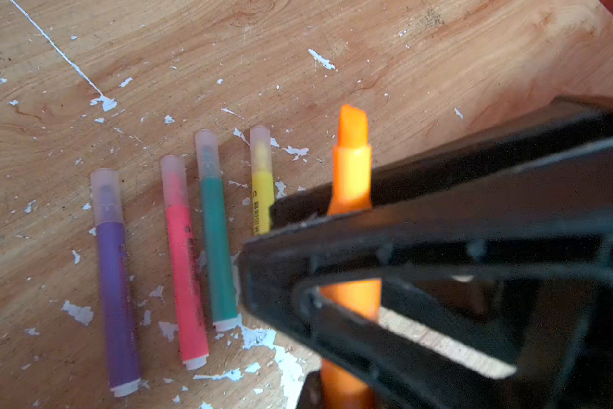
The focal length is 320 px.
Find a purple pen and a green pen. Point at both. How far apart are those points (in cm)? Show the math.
Purple pen: pixel (106, 181), depth: about 21.9 cm
Green pen: pixel (224, 311), depth: about 21.2 cm
Offset across the image: about 11.6 cm
Depth offset = 21.9 - 21.2 = 0.7 cm
Straight-line distance = sqrt(offset across the image^2 + depth offset^2) = sqrt(11.6^2 + 0.7^2) = 11.6 cm
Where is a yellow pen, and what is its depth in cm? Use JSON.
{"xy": [259, 134], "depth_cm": 25.2}
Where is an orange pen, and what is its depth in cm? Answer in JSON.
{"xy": [346, 393], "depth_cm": 7.9}
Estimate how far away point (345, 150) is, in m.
0.075
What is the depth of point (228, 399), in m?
0.208
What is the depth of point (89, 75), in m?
0.246
